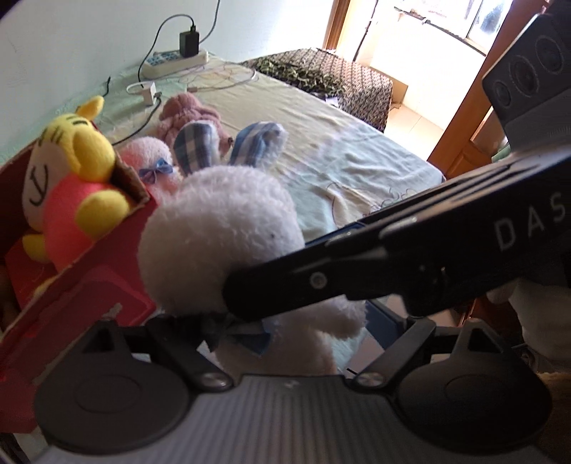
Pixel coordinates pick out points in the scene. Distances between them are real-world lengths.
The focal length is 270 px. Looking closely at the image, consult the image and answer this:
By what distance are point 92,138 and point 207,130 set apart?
110 millimetres

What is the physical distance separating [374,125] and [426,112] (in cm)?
150.5

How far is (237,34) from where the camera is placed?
2.418 ft

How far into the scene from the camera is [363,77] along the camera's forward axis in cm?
97.5

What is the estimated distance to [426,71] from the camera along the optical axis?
6.037 feet

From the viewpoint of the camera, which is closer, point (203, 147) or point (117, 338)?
point (117, 338)

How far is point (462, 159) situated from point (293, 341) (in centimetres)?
159.0

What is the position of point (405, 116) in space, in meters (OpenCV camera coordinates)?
(1.056, -1.145, 2.188)

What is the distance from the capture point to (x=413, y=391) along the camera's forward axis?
0.168ft

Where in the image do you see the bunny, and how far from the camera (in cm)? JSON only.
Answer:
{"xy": [221, 228], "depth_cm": 8.9}

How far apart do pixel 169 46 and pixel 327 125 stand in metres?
0.564

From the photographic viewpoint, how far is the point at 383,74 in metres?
2.068

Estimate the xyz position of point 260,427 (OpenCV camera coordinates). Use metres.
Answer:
(-0.007, 0.037, 0.042)

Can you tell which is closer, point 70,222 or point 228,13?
point 70,222

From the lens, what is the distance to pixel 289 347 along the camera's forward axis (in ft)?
0.352

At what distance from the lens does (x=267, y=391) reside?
5.4 centimetres

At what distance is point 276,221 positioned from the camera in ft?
0.312

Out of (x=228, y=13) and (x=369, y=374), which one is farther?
(x=228, y=13)

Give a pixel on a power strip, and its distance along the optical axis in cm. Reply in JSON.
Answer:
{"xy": [171, 61], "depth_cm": 47.7}
